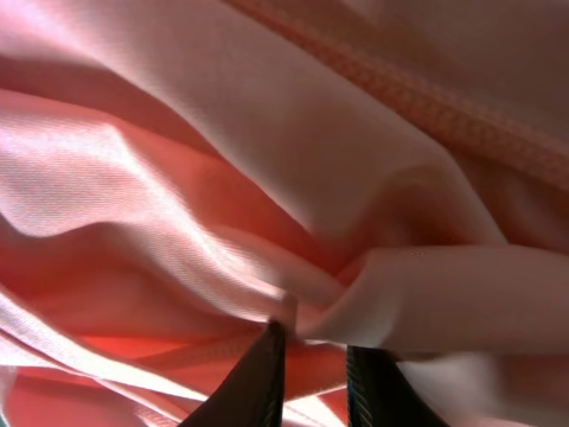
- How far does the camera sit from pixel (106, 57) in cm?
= 6.8
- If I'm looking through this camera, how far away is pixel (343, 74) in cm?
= 6.4
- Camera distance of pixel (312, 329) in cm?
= 8.0
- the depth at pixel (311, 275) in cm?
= 7.8
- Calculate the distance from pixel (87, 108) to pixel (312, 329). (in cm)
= 6.2
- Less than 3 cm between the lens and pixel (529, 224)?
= nope
